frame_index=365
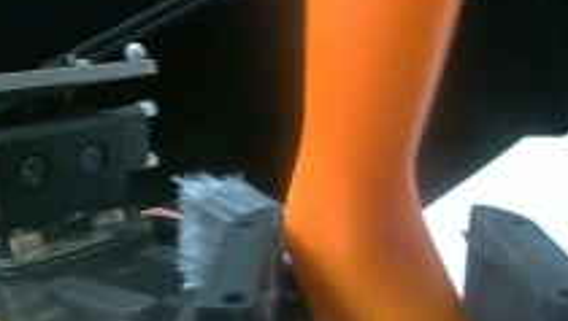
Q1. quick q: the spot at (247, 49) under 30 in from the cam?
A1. no

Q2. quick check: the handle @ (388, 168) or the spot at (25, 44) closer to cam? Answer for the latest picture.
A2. The nearer one is the handle @ (388, 168).

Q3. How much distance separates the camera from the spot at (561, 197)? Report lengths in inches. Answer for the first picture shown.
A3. About 17.0 in from the camera.

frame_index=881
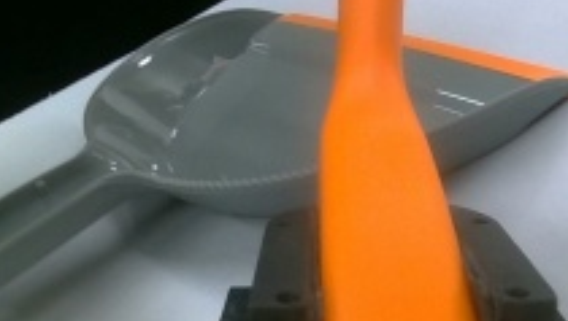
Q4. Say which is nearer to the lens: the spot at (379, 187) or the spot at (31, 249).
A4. Closer: the spot at (379, 187)

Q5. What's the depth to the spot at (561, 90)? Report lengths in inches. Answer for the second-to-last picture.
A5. Looks like 54.8 in.

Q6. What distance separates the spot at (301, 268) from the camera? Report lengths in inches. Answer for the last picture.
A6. Maybe 3.3 in.

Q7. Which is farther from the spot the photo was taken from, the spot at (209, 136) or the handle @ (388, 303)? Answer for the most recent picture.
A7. The spot at (209, 136) lies farther out.

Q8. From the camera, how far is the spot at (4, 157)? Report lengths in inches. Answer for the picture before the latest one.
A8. Approximately 7.0 in.

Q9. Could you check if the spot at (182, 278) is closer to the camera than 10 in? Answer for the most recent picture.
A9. yes

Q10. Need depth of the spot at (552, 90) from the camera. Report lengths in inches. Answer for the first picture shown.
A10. About 56.4 in from the camera.

